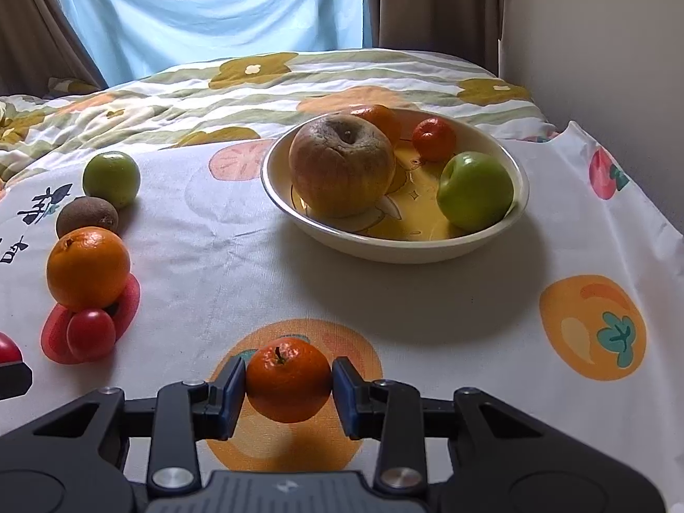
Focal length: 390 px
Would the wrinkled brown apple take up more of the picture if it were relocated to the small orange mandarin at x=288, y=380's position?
Yes
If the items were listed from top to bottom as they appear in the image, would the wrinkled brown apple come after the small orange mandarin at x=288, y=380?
No
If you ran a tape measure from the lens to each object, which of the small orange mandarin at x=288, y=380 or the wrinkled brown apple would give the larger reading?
The wrinkled brown apple
